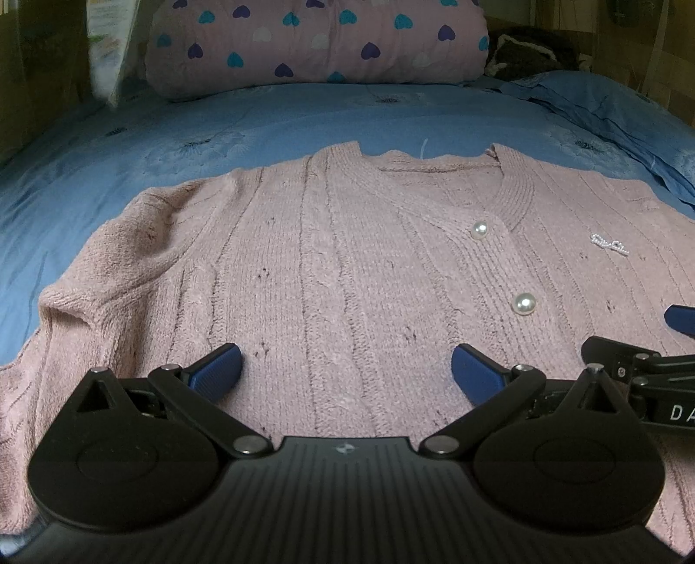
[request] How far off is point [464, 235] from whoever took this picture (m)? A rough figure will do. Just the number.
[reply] 0.22
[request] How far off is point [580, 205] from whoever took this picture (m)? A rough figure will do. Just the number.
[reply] 0.25
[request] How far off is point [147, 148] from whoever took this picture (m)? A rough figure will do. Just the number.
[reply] 0.41
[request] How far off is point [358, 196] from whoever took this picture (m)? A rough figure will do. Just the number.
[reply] 0.26
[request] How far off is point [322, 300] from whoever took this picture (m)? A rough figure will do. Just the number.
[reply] 0.18
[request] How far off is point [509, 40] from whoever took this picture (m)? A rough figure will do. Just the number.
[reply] 0.89
